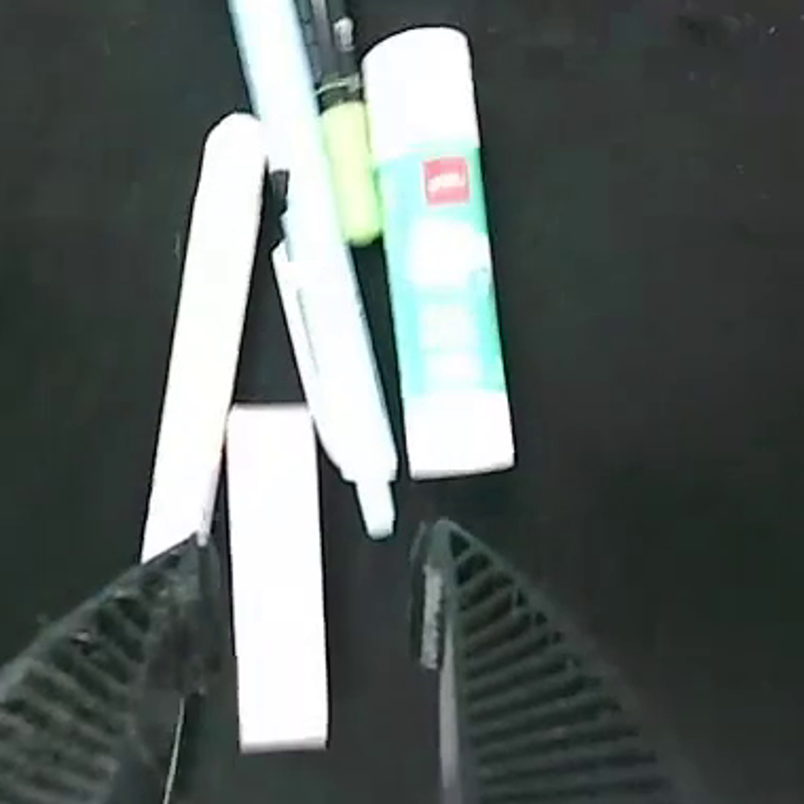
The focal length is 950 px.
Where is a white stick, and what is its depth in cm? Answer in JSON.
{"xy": [206, 335], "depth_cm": 19.1}
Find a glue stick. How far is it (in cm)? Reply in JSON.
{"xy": [445, 242], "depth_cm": 18.1}
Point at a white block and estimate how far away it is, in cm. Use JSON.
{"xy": [278, 620], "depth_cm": 17.9}
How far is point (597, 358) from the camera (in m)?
0.196
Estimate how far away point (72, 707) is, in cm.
10.2
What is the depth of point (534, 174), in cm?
19.8
